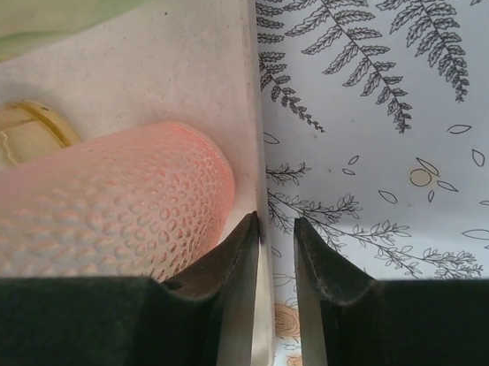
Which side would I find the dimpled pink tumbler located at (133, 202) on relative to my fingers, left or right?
Left.

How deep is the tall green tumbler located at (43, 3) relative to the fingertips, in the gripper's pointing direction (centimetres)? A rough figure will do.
Approx. 5 cm.

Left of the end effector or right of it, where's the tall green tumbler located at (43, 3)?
Left.

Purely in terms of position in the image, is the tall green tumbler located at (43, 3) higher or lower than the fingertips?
Higher.

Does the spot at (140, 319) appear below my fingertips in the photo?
Yes.

